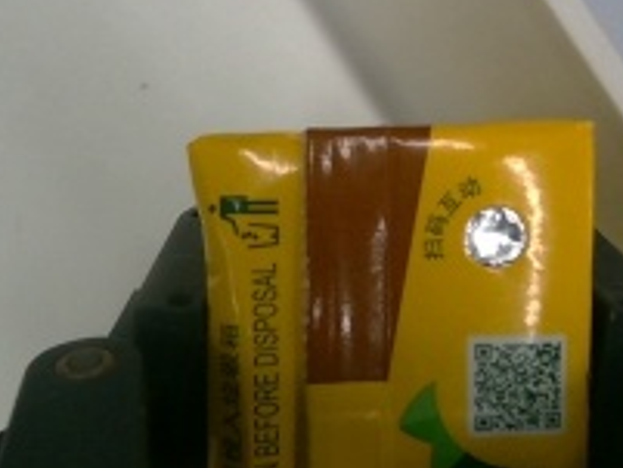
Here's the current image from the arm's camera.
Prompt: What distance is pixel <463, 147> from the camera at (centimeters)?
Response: 7cm.

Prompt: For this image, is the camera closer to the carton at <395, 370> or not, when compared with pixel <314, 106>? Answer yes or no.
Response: Yes.

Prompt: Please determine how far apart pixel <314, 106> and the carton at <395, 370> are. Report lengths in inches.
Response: Roughly 4in in a straight line.

